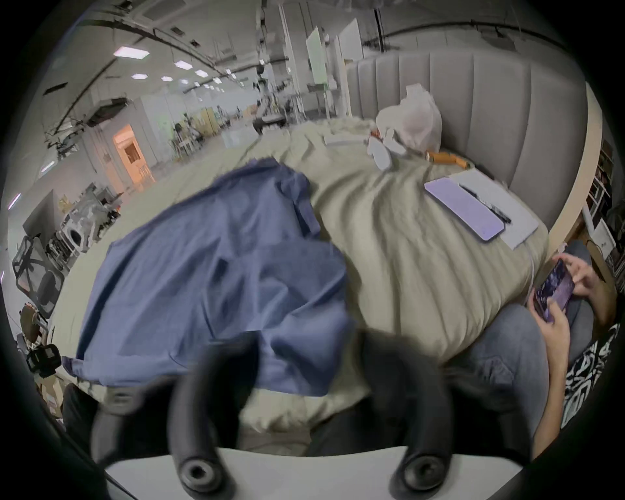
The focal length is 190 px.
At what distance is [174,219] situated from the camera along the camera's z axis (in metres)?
0.37

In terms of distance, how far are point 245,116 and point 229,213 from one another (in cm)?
683.7

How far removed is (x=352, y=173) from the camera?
1.202ft

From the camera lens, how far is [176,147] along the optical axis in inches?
171.47

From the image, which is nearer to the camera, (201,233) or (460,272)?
(460,272)

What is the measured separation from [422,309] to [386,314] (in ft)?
0.13

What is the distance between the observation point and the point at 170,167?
12.759ft

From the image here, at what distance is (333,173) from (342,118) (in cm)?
72.8

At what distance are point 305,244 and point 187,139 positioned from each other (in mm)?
6741

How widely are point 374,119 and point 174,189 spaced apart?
92.5cm

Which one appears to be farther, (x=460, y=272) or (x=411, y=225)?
(x=411, y=225)

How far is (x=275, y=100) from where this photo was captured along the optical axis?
3127 mm

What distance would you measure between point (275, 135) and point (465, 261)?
88.9cm

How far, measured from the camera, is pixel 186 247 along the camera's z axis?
286mm

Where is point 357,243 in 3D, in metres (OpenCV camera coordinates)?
(0.057, -0.009, 0.231)

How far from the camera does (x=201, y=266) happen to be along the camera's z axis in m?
0.25

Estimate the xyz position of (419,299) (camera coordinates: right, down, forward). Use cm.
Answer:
(11.0, 5.1, 16.7)

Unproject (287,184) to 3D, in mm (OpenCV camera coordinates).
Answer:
(-47, -127, 337)

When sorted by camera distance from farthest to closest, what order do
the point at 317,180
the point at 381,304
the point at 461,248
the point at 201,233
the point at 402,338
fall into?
the point at 317,180
the point at 201,233
the point at 461,248
the point at 381,304
the point at 402,338

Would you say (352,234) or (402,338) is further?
(352,234)

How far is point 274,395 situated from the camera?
0.14 m

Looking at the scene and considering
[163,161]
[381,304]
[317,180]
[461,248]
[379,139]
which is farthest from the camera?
[163,161]

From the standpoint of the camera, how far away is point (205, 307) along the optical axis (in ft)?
0.64
